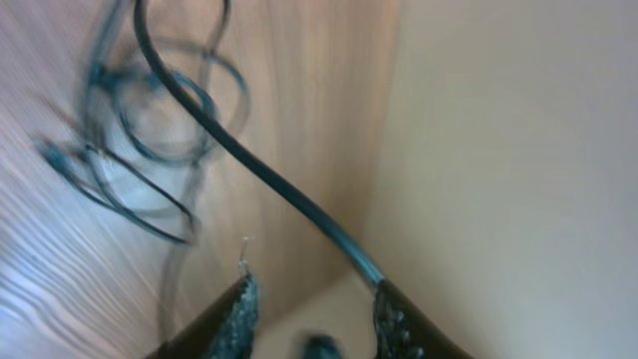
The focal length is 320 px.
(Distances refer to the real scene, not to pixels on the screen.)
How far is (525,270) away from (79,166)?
2.116 feet

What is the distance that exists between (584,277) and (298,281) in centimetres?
62.1

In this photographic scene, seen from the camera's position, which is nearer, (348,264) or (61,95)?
(61,95)

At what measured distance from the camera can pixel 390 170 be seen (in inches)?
27.44

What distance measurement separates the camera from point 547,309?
0.516 meters

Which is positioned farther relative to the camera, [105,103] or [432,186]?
[432,186]

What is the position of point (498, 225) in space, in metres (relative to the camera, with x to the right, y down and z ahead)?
(0.292, 0.074, 0.524)

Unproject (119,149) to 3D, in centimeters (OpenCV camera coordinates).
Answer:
(-23.7, -3.7, 37.8)

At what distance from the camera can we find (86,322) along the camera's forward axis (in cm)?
50.3

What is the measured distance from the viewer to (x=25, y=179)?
33.6 cm

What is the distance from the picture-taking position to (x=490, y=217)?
20.95 inches

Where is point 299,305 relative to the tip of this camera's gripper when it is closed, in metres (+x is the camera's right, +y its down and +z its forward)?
(-0.061, 0.344, 0.879)

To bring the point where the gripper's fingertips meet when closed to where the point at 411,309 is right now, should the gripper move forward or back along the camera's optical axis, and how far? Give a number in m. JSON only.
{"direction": "back", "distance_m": 0.021}

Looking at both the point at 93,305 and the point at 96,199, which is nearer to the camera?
the point at 96,199

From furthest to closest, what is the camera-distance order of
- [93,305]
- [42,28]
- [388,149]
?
[388,149] > [93,305] > [42,28]

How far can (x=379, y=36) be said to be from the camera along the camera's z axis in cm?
52.8

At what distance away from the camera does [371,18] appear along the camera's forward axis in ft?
1.627

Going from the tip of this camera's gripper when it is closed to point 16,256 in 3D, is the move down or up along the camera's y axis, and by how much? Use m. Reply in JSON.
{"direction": "down", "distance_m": 0.056}

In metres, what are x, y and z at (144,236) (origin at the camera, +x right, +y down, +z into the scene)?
(-0.260, 0.083, 0.475)

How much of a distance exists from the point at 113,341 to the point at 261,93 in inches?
20.01

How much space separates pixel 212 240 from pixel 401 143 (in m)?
0.397

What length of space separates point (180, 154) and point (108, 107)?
0.106 meters

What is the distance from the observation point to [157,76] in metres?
0.358

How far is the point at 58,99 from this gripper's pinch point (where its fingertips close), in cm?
35.6

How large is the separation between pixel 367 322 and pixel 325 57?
776 millimetres

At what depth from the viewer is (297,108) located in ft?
1.681

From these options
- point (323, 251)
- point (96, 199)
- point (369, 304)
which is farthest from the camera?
point (369, 304)
